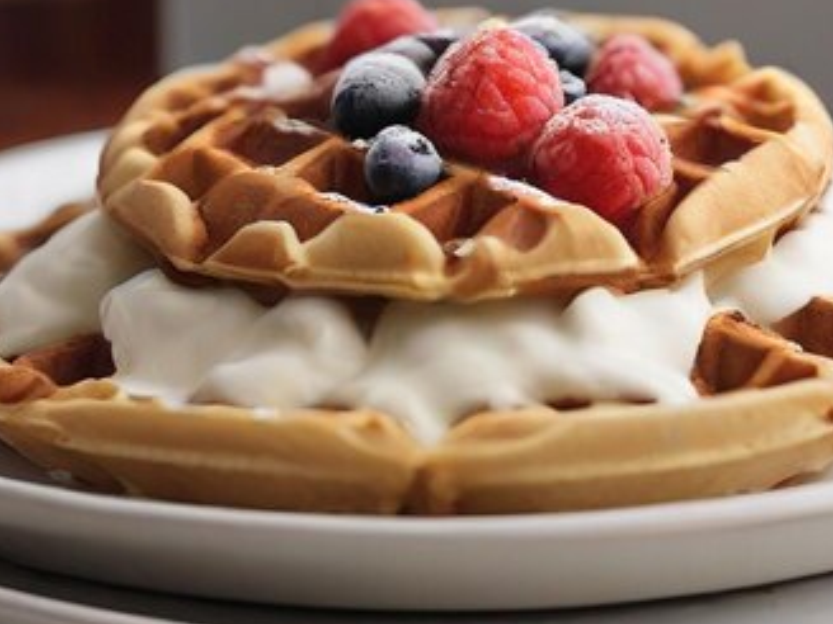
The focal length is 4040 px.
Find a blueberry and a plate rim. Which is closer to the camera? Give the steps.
Blueberry: at (377, 95), depth: about 66.0 cm
Plate rim: at (468, 523), depth: about 57.4 cm
Depths: 57.4 < 66.0
Closer: plate rim
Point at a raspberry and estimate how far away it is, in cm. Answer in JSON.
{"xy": [491, 97], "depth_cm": 64.6}
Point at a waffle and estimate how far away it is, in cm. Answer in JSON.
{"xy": [488, 455], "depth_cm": 58.6}
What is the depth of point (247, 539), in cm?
57.9
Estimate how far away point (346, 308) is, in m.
0.622
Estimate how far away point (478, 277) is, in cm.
60.7
